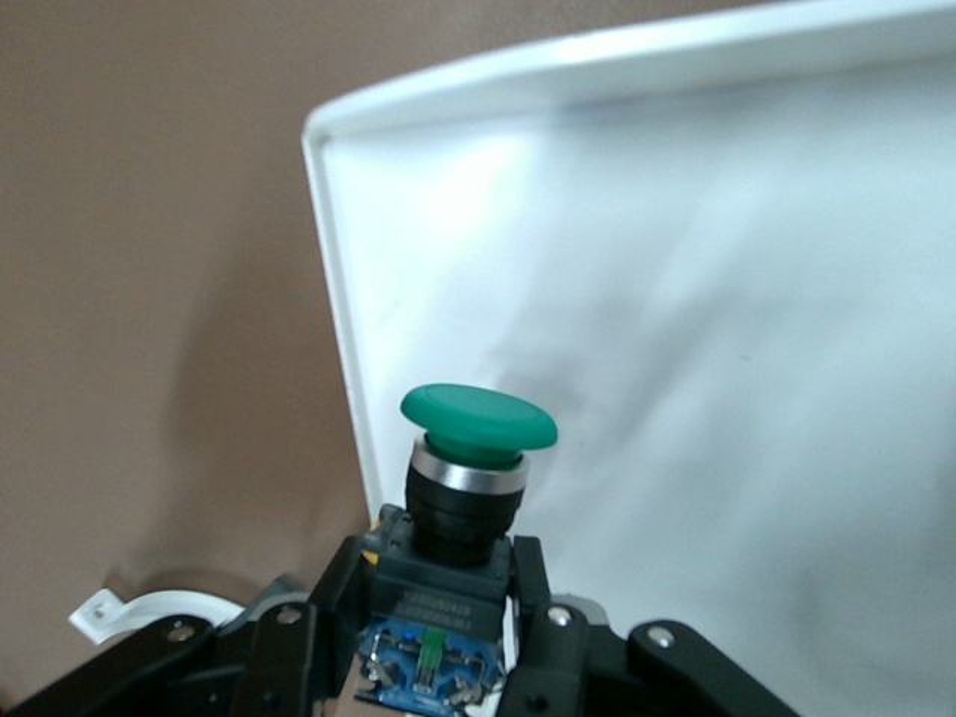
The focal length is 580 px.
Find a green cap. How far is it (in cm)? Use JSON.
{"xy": [480, 426], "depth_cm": 13.3}
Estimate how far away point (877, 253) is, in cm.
22.4
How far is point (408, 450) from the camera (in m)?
0.288
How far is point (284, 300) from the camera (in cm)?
28.6
